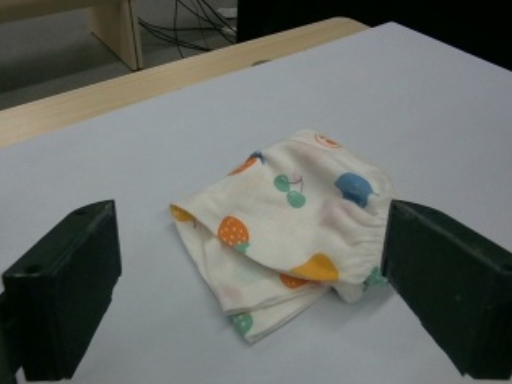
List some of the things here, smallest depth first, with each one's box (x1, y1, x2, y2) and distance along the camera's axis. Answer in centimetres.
- white patterned cloth: [171, 130, 397, 343], 25.9 cm
- black cable: [138, 20, 211, 52], 200.6 cm

